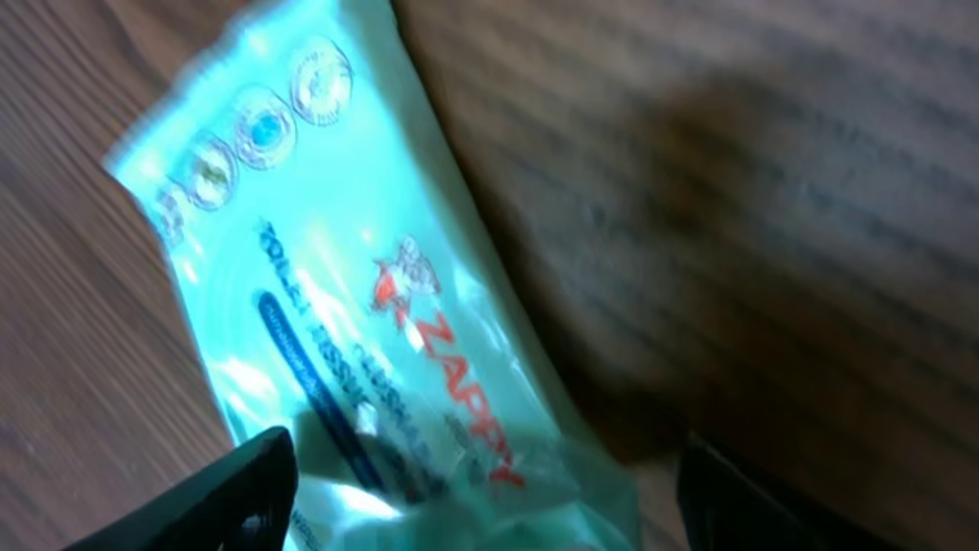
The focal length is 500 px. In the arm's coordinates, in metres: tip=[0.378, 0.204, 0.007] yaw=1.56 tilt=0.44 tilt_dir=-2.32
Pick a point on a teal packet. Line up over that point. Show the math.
Teal packet: at (369, 346)
Spot straight below the gripper: (483, 455)
Gap right in the image ≈ -0.018 m
Gap up in the image ≈ 0.022 m
Image right, in the arm's axes = (cos(yaw), sin(yaw)) = (cos(1.56), sin(1.56)) = (0.011, 1.000)
Image up, in the arm's axes = (-sin(yaw), cos(yaw)) = (-1.000, 0.011)
Move = gap right × image right + gap up × image up = -0.018 × (0.011, 1.000) + 0.022 × (-1.000, 0.011) = (-0.022, -0.018) m
Goal = tip + move = (0.378, 0.204) + (-0.022, -0.018) = (0.356, 0.186) m
Distance to move = √((-0.022)² + (-0.018)²) = 0.028 m
Lined up already (within 0.02 m)? 0.028 ≥ 0.02, so no
